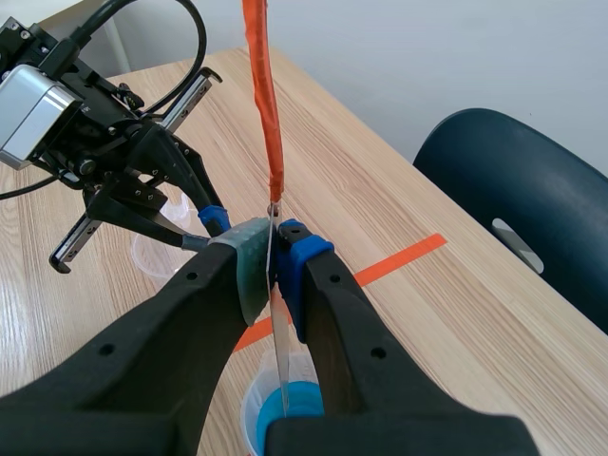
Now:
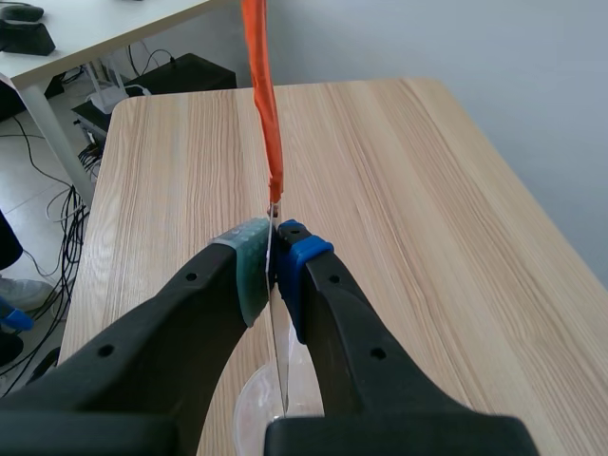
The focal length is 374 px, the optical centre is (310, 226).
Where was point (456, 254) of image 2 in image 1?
[293, 152]
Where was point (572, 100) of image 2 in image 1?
[375, 39]
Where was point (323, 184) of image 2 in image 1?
[187, 132]
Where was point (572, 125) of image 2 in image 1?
[382, 59]
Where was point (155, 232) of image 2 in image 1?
[54, 195]
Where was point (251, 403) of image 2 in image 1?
[146, 244]
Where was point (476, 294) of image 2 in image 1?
[309, 172]
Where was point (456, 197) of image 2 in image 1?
[290, 117]
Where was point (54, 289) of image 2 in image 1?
out of view
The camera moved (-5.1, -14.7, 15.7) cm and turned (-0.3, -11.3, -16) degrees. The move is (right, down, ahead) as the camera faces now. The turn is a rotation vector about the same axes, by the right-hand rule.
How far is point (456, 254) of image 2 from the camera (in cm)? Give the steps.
Same point in image 1: (293, 152)
Lens distortion: small
With the camera's turn undone = (293, 152) rotated by (0.3, 11.3, 16) degrees = (388, 157)
Shift in y = 157 - 254 = -97 px
Pixels from centre = 157 - 226 = -69 px
Depth = (focal length · move down - pixels from centre · move ahead) / shift = (374 · (-14.7) - (-69) · 15.7) / (-97) = (-5497.8 - (-1083.3)) / (-97) = -4414.5 / (-97) = 45.5 cm
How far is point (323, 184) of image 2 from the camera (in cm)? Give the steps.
Same point in image 1: (187, 132)
Lens distortion: small
With the camera's turn undone = (187, 132) rotated by (0.3, 11.3, 16) degrees = (293, 114)
Shift in y = 114 - 184 = -70 px
Pixels from centre = 114 - 226 = -112 px
Depth = (focal length · move down - pixels from centre · move ahead) / shift = (374 · (-14.7) - (-112) · 15.7) / (-70) = (-5497.8 - (-1758.4)) / (-70) = -3739.4 / (-70) = 53.4 cm
